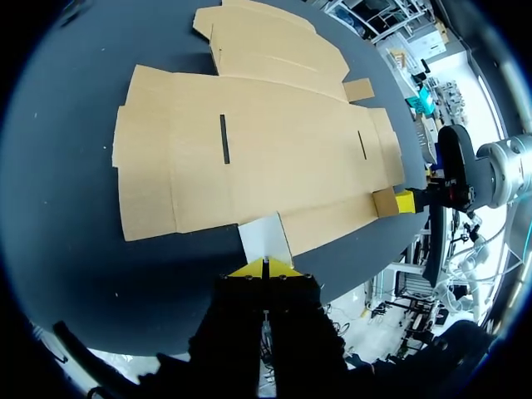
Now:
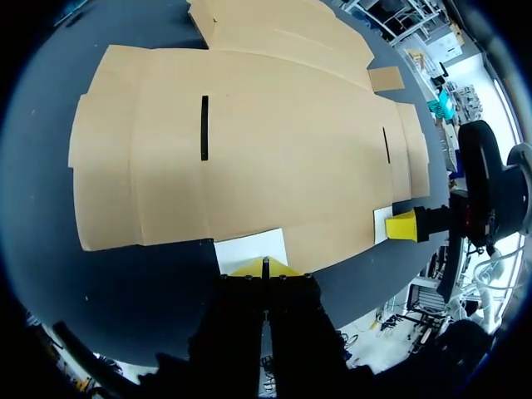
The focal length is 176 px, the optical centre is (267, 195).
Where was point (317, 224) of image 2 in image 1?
[310, 208]
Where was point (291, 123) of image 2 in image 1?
[286, 134]
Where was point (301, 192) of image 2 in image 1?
[297, 185]
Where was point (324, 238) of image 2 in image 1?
[316, 219]
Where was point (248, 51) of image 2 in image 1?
[250, 73]
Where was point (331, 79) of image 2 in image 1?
[315, 94]
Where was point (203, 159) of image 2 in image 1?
[226, 162]
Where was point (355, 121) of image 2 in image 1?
[335, 128]
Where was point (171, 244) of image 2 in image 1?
[205, 229]
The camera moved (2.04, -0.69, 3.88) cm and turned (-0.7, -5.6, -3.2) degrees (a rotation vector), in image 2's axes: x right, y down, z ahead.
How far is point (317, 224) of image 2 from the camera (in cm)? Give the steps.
Match in image 1: (310, 208)
Lens distortion: small
With the camera's turn undone = (310, 208) rotated by (0.7, 5.6, 3.2) degrees = (328, 209)
Parallax in y = 209 - 224 = -15 px
Pixels from centre = 209 - 195 = 14 px
Depth = (focal length * move down - pixels from centre * move ahead) / parallax = (176 * (-0.69) - 14 * 3.88) / (-15) = (-121.44 - 54.32) / (-15) = -175.76 / (-15) = 11.7 cm
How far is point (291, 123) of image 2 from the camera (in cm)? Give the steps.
Match in image 1: (286, 134)
Lens distortion: small
With the camera's turn undone = (286, 134) rotated by (0.7, 5.6, 3.2) degrees = (307, 132)
Parallax in x = 307 - 291 = 16 px
Pixels from centre = 307 - 267 = 40 px
Depth = (focal length * move right - pixels from centre * move ahead) / parallax = (176 * 2.04 - 40 * 3.88) / 16 = (359.04 - 155.2) / 16 = 203.84 / 16 = 12.7 cm
